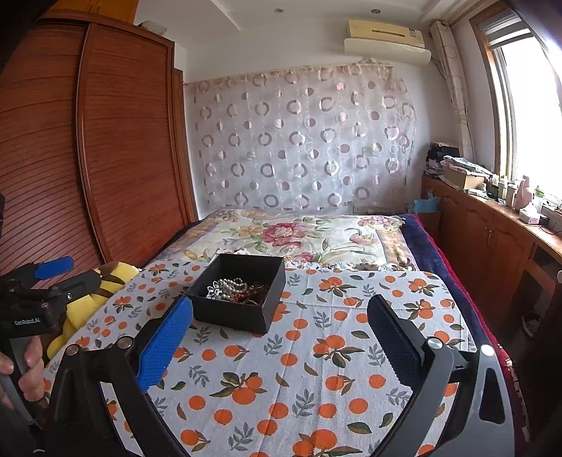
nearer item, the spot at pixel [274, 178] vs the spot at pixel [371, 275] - The spot at pixel [371, 275]
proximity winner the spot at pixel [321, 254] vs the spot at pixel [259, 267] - The spot at pixel [259, 267]
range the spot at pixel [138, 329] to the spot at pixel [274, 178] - 200.2 cm
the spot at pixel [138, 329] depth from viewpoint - 29.1 cm
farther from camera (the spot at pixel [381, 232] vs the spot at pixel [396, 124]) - The spot at pixel [396, 124]
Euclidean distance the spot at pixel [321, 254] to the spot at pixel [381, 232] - 44.2 cm
